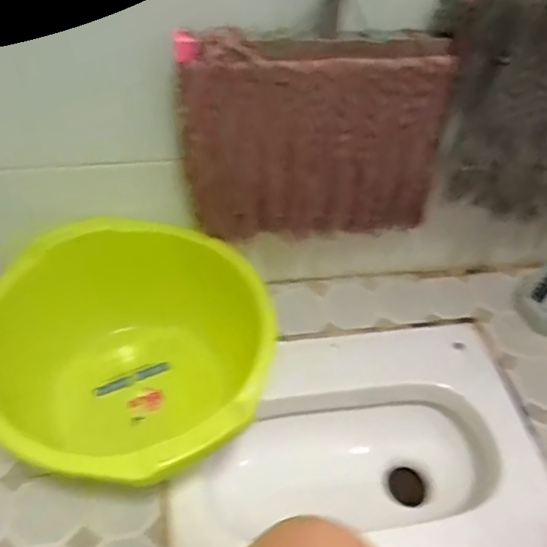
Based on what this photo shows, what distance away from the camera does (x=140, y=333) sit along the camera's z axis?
2.834 ft

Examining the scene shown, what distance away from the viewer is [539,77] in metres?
0.729

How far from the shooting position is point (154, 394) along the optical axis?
86.2cm

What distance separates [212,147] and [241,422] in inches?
13.81

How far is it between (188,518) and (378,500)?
13.34 inches

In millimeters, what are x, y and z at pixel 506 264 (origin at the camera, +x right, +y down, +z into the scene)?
(455, -17, 1087)

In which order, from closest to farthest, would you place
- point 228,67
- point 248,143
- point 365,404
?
point 228,67
point 248,143
point 365,404

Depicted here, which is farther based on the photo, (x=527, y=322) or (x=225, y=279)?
(x=527, y=322)

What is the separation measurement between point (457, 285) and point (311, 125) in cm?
46.5

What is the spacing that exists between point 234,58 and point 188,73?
0.057 metres

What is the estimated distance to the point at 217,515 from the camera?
81.0cm

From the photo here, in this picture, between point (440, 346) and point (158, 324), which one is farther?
point (440, 346)

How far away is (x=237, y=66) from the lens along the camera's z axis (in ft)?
2.125

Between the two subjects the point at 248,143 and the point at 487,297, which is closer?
the point at 248,143

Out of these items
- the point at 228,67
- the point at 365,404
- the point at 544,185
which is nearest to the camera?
the point at 228,67

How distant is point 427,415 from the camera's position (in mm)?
966

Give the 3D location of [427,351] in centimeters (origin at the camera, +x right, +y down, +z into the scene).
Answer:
(26.8, 13.5, 96.8)

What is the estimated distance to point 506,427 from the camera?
0.858 meters

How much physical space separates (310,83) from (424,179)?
0.883 feet

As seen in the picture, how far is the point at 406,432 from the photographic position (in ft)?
3.164

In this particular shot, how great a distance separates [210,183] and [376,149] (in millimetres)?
237

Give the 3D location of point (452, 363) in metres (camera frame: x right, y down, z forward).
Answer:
(0.305, 0.153, 0.949)

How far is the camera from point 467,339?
0.969m
